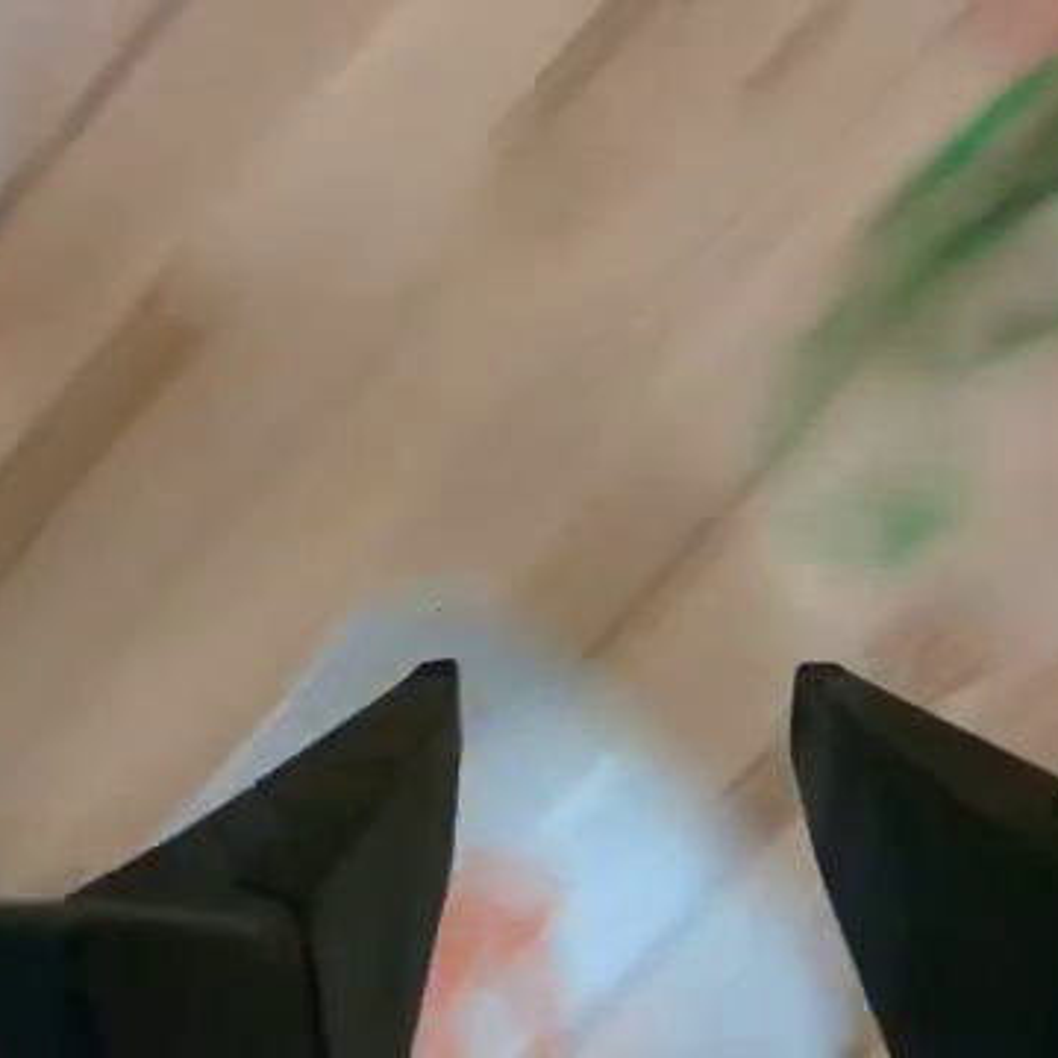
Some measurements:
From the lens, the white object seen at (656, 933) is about 28 cm away.
